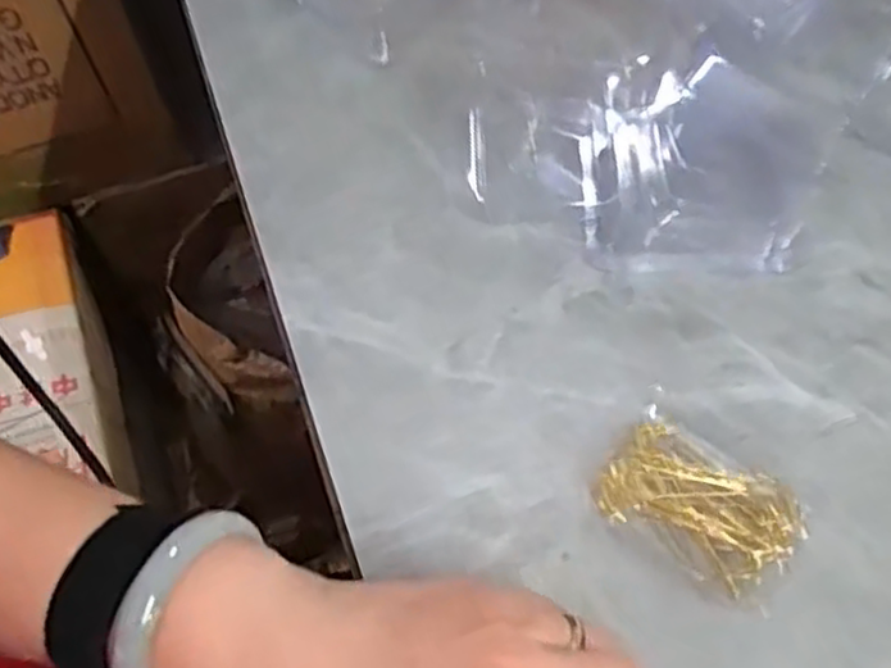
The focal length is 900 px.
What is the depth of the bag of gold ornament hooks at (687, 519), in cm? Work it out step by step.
Edge pixels: (613, 450), (786, 561)
Actual span ≈ 7.7 cm
Span in the image = √((786 − 613)² + (561 − 450)²) = 206 px
Depth = focal length × actual span ÷ span in the image = 900 × 7.7 ÷ 206 = 33.6 cm
